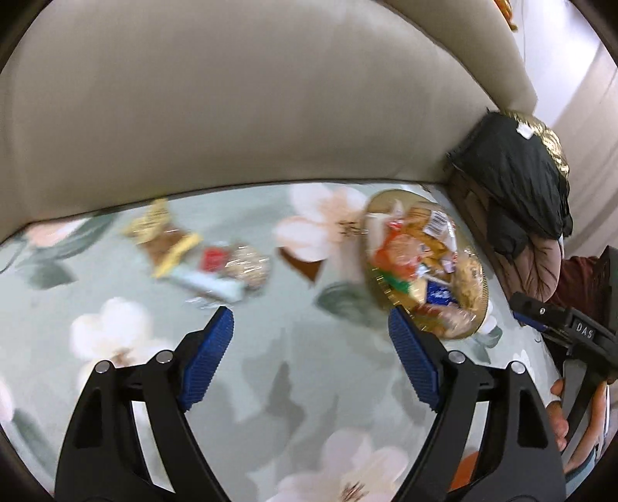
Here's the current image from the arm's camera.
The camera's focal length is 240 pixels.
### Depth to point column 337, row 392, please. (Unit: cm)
About 24.0 cm.

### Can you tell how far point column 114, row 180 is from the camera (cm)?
About 20.6 cm.

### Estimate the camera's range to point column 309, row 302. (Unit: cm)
About 29.1 cm.

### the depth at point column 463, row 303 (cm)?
About 31.2 cm.

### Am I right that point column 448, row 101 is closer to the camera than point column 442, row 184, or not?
Yes.

